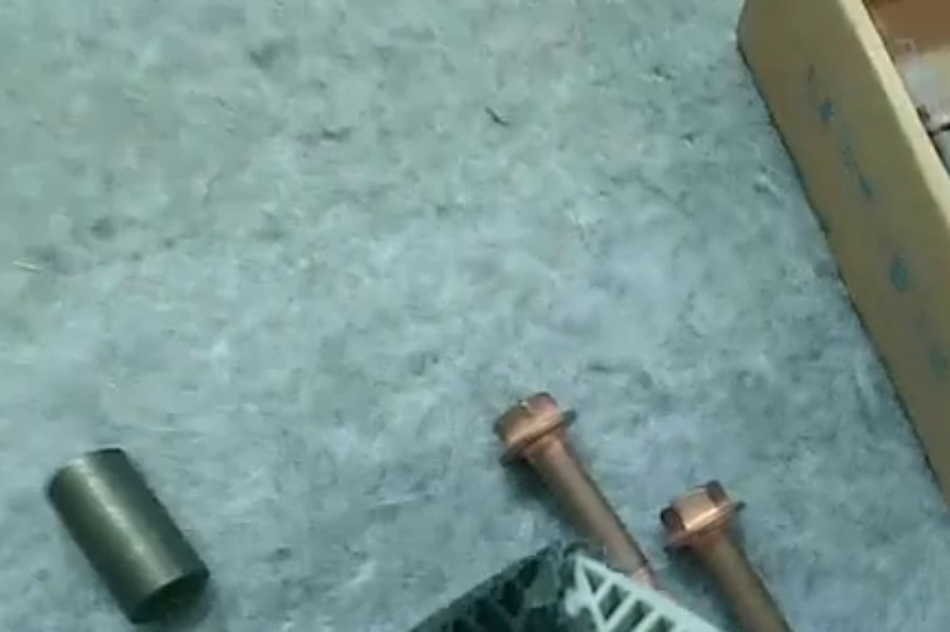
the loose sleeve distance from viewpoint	8in
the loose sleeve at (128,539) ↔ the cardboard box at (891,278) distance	7in
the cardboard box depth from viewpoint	9in
